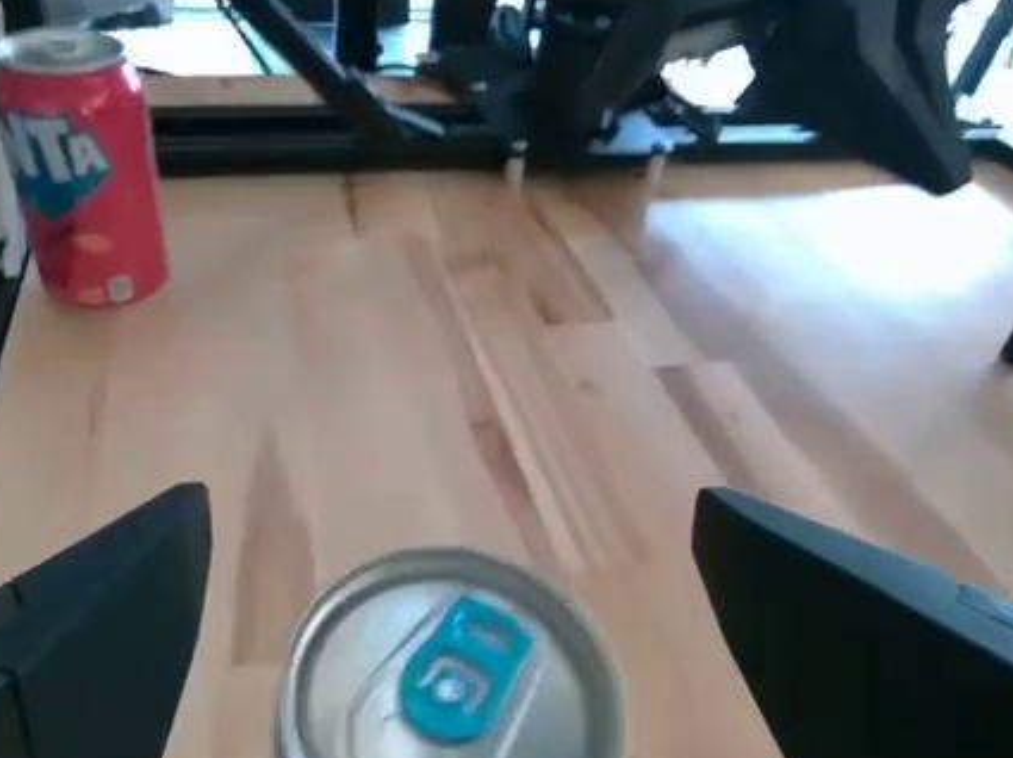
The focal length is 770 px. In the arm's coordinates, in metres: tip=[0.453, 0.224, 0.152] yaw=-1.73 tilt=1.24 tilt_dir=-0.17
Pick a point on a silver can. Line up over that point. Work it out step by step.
Silver can: at (449, 701)
Where the gripper would land: (459, 619)
Gap right in the image: about -0.003 m
Gap up in the image: about -0.015 m
Image right, in the arm's axes = (cos(yaw), sin(yaw)) = (cos(-1.73), sin(-1.73)) = (-0.159, -0.987)
Image up, in the arm's axes = (-sin(yaw), cos(yaw)) = (0.987, -0.159)
Move = gap right * image right + gap up * image up = -0.003 * (-0.159, -0.987) + (-0.015) * (0.987, -0.159) = (-0.014, 0.005) m
Target = tip + move = (0.453, 0.224) + (-0.014, 0.005) = (0.439, 0.229) m
Distance to move = sqrt((-0.014)^2 + 0.005^2) = 0.015 m
Lined up already (within 0.02 m)? 0.015 < 0.02, so yes
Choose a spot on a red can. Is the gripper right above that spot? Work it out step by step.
Red can: at (67, 96)
Where the gripper would land: (459, 619)
Gap right in the image: about -0.153 m
Gap up in the image: about 0.257 m
Image right, in the arm's axes = (cos(yaw), sin(yaw)) = (cos(-1.73), sin(-1.73)) = (-0.159, -0.987)
Image up, in the arm's axes = (-sin(yaw), cos(yaw)) = (0.987, -0.159)
Move = gap right * image right + gap up * image up = -0.153 * (-0.159, -0.987) + 0.257 * (0.987, -0.159) = (0.278, 0.110) m
Target = tip + move = (0.453, 0.224) + (0.278, 0.110) = (0.731, 0.334) m
Distance to move = sqrt(0.278^2 + 0.110^2) = 0.299 m
Lined up (within 0.02 m)? 0.299 >= 0.02, so no
